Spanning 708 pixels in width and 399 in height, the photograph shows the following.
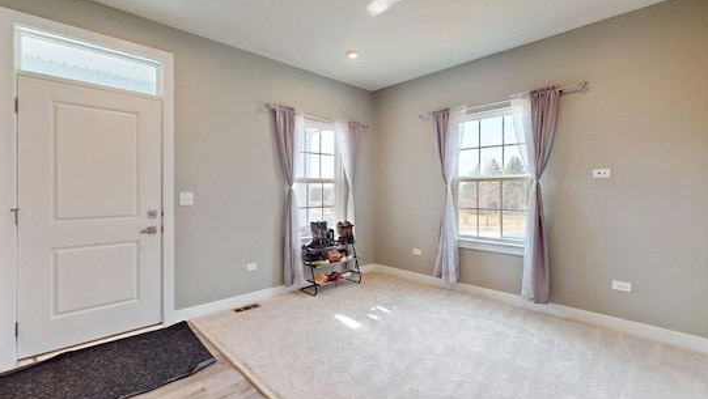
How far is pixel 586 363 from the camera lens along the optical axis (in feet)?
8.01

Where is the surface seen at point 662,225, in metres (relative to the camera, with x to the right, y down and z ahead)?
(2.49, 0.21, 2.82)

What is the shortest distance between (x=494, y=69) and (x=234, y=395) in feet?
12.7

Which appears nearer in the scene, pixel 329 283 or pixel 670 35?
pixel 670 35

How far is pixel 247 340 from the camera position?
2632 millimetres

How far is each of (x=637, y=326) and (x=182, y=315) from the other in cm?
398

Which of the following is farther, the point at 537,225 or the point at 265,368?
the point at 537,225

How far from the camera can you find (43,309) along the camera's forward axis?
7.48 feet

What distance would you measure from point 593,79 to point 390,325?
2903mm

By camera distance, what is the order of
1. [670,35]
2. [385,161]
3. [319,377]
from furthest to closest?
[385,161]
[670,35]
[319,377]

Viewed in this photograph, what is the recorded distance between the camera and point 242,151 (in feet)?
11.2

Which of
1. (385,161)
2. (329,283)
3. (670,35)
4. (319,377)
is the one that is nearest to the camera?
(319,377)

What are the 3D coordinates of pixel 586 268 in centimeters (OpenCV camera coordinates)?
(214, 63, 318)

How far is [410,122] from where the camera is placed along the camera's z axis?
4508 millimetres

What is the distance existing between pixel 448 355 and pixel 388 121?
326cm

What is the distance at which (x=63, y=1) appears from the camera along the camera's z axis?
231 centimetres

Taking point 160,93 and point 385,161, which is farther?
point 385,161

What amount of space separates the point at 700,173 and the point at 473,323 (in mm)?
2099

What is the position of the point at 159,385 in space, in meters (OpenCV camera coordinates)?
(-1.24, 1.17, 2.03)

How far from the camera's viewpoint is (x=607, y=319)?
10.1 ft

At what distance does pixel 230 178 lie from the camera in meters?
3.32

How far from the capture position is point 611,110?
3.01 meters

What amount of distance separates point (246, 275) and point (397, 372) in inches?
75.9
